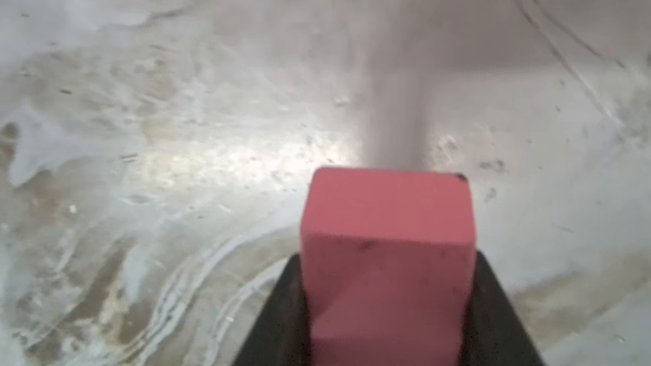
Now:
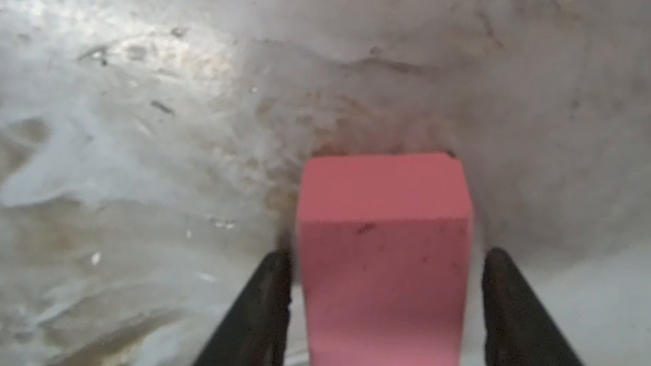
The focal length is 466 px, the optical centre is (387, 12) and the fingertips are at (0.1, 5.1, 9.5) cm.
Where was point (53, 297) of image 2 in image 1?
[62, 246]
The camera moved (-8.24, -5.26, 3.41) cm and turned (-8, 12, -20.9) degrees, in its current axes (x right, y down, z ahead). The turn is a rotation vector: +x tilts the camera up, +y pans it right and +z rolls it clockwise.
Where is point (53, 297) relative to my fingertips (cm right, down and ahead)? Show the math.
Match in image 1: (62, 246)
Lens distortion: small
Without the rotation = (62, 246) rotated by (8, -12, 20.9) degrees = (-155, 42)
Shift in y = 42 − 297 = -255 px
Pixels from centre = 42 − 12 = 30 px
Depth = (focal length × move down − pixels from centre × move ahead) ÷ shift = (466 × (-5.26) − 30 × 3.41) ÷ (-255) = (-2451.16 − 102.3) ÷ (-255) = -2553.46 ÷ (-255) = 10.0 cm
Right of the camera ≈ -7.2 cm
Down from the camera ≈ 5.7 cm
From the fingertips = (right, down, depth) − fingertips = (-7.2, 5.7, 10.0) − (0.1, 5.1, 9.5) = (-7.3, 0.6, 0.5) cm
Between the fingers? no
